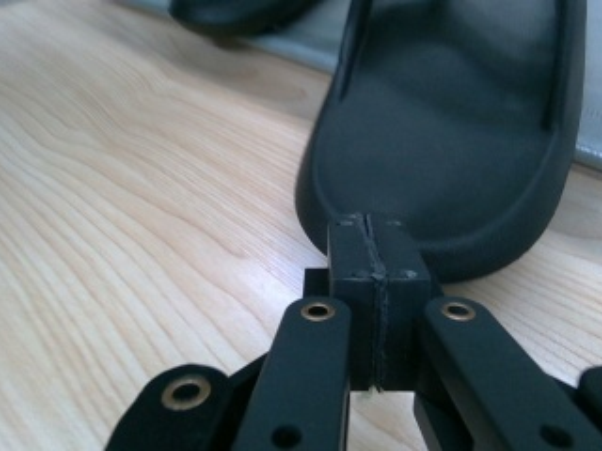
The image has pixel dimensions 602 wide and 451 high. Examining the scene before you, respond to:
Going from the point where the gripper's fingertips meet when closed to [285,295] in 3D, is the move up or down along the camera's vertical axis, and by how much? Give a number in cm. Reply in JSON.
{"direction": "down", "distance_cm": 2.2}

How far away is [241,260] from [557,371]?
0.125 m

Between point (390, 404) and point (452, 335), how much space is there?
0.248ft

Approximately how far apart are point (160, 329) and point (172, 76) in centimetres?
17.7

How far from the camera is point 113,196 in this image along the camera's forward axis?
22.1cm

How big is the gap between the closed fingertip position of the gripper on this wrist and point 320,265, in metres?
0.058

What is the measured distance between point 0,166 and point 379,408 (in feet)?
0.854

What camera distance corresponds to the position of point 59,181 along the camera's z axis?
0.780 feet

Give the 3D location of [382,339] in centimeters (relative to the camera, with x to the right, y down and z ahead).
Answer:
(1.6, 2.2, 7.7)

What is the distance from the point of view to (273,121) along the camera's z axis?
8.90 inches

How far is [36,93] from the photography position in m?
0.300

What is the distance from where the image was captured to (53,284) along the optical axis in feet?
0.642

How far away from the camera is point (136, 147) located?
24.0 cm

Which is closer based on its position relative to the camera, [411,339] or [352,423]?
[411,339]

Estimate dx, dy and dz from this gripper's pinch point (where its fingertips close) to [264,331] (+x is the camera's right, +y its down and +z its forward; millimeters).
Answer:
(-31, 34, 47)

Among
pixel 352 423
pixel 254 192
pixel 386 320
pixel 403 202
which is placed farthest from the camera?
pixel 254 192

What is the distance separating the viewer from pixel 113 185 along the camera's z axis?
226 mm

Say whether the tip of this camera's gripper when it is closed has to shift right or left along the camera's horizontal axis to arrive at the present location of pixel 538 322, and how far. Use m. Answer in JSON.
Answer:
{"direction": "right", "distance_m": 0.066}

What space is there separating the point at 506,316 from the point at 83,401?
0.524ft

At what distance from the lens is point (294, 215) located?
186mm

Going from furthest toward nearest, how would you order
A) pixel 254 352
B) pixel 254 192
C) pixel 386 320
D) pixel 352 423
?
pixel 254 192 → pixel 254 352 → pixel 352 423 → pixel 386 320

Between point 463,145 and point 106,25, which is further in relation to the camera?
point 106,25

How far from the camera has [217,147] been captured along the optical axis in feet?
0.736

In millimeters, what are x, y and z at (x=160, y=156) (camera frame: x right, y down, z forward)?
(-76, -38, 230)

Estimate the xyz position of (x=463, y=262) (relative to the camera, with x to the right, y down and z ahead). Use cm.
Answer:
(3.9, 0.9, 9.4)

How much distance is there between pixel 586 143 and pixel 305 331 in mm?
164

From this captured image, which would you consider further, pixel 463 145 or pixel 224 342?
pixel 224 342
